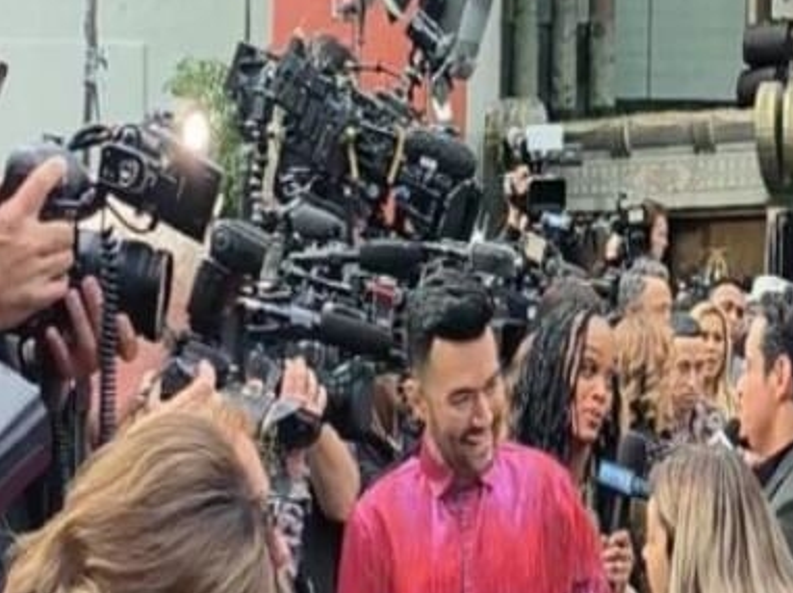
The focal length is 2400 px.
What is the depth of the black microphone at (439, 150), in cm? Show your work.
Edges: (405, 136), (477, 168)
Real span across the line of sight ≈ 21.4 cm
Apparent span = √((477 − 405)² + (168 − 136)²) = 79 px
Distance from the camera = focal length × real span ÷ apparent span = 2400 × 21.4 ÷ 79 = 650.1 cm
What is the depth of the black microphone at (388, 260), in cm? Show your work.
Edges: (358, 248), (424, 265)
Real span across the line of sight ≈ 13.6 cm
Apparent span = √((424 − 358)² + (265 − 248)²) = 68 px
Distance from the camera = focal length × real span ÷ apparent span = 2400 × 13.6 ÷ 68 = 480.0 cm
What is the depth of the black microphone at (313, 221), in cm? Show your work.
Edges: (287, 219), (346, 225)
Real span across the line of sight ≈ 11.6 cm
Apparent span = √((346 − 287)² + (225 − 219)²) = 59 px
Distance from the camera = focal length × real span ÷ apparent span = 2400 × 11.6 ÷ 59 = 471.9 cm
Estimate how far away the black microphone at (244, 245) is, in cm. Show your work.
Edges: (210, 235), (267, 258)
Real span across the line of sight ≈ 8.5 cm
Apparent span = √((267 − 210)² + (258 − 235)²) = 61 px
Distance from the camera = focal length × real span ÷ apparent span = 2400 × 8.5 ÷ 61 = 334.4 cm
